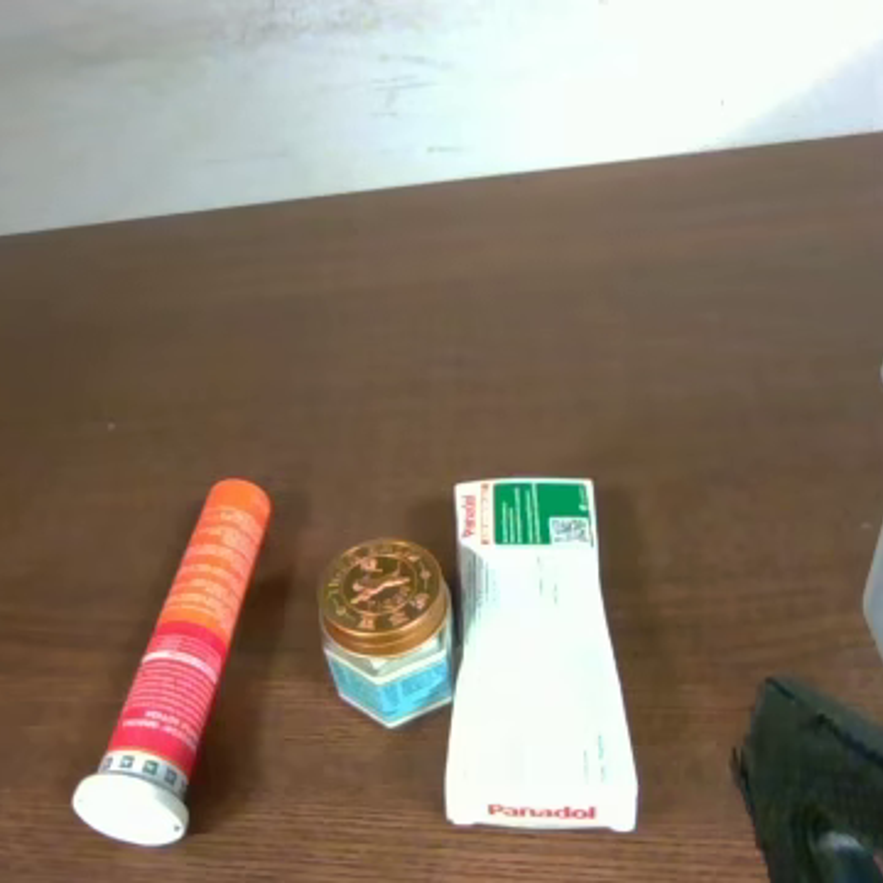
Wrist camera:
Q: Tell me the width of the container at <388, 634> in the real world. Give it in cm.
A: Just about 4.0 centimeters.
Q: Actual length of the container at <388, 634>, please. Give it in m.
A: I make the container at <388, 634> about 0.060 meters.
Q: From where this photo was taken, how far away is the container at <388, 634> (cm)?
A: 23.5 centimeters, roughly.
